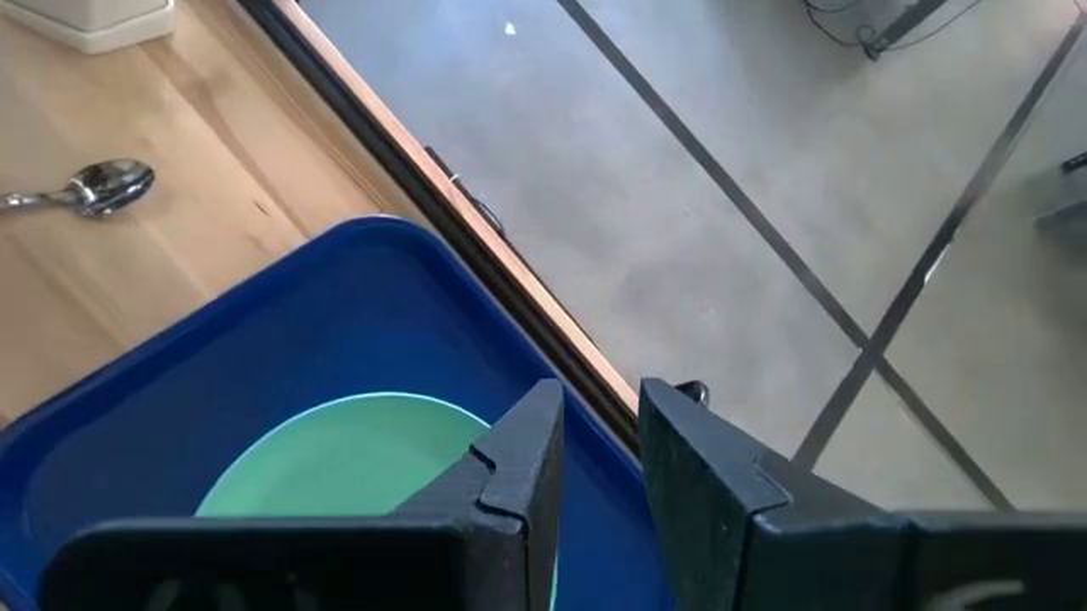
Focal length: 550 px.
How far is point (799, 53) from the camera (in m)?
2.341
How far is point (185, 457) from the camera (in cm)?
38.2
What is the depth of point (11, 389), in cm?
35.9
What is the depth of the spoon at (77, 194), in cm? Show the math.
Real size ≈ 3.0 cm
Endpoints: (73, 178), (85, 217)
Apparent size = √((85 - 73)² + (217 - 178)²) = 41 px
Depth = focal length × real size / apparent size = 550 × 3.0 / 41 = 40.2 cm
